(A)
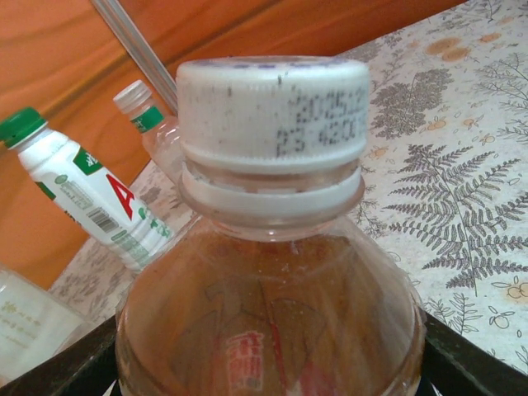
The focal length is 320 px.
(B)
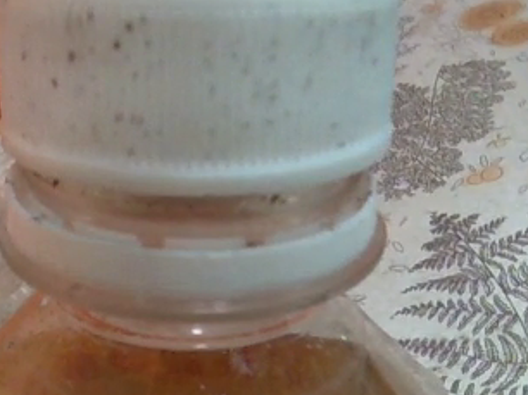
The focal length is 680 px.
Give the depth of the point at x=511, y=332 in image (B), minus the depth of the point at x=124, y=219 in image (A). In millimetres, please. -74
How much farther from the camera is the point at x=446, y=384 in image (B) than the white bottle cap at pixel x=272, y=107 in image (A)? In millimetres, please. 209
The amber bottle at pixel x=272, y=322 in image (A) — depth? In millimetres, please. 59
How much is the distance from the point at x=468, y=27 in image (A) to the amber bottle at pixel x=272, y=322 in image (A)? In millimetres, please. 504
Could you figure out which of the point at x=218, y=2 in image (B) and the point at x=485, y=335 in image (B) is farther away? point at x=485, y=335 in image (B)
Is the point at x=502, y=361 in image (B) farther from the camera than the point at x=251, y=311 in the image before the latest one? Yep
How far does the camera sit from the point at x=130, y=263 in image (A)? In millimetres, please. 353
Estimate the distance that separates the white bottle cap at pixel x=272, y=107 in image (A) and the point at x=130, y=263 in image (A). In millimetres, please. 358
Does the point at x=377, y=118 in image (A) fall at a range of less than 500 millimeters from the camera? Yep
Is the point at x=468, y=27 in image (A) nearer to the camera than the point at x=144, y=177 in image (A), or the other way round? point at x=468, y=27 in image (A)
